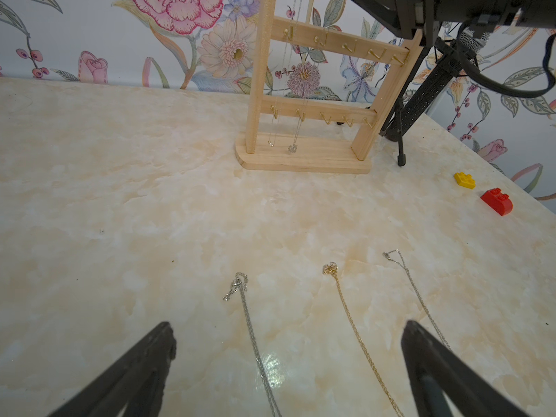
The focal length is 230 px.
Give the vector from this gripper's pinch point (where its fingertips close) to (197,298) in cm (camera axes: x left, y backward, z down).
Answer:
(8.2, -13.6, 3.3)

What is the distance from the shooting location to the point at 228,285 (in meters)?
0.25

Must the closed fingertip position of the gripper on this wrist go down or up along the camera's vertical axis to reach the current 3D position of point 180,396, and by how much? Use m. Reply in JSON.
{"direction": "down", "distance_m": 0.085}

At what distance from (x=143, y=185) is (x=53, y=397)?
0.20m

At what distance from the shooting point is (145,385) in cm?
8.5

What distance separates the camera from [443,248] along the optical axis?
33.9 centimetres

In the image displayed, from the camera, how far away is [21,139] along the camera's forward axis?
1.053 feet

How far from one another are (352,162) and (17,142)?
48.2cm

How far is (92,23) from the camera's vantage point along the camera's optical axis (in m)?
0.42

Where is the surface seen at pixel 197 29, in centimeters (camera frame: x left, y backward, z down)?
(15.8, -46.4, -33.3)

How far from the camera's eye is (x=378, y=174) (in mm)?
432

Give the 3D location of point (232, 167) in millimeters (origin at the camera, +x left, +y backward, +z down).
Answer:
(70, -366, -60)

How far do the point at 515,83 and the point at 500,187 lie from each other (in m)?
0.29

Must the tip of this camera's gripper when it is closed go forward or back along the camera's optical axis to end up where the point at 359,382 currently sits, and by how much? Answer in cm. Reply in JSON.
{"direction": "forward", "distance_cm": 11.4}

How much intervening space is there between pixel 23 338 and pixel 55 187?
6.32 inches

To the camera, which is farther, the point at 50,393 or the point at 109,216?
the point at 109,216

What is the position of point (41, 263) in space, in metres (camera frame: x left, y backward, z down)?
(0.218, -0.229, 0.047)

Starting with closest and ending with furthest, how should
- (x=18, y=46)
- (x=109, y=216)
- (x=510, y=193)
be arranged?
(x=109, y=216) → (x=18, y=46) → (x=510, y=193)

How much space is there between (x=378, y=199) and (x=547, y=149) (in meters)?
0.51

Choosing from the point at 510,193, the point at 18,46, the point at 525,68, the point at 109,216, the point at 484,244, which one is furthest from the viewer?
the point at 525,68

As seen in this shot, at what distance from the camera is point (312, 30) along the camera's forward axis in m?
0.28

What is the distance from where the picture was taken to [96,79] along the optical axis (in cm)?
47.7

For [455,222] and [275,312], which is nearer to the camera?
[275,312]

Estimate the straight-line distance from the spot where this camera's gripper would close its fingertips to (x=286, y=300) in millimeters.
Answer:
156

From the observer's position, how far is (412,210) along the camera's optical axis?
0.38 metres

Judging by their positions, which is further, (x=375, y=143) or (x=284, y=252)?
(x=375, y=143)

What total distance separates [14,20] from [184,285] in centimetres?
51.5
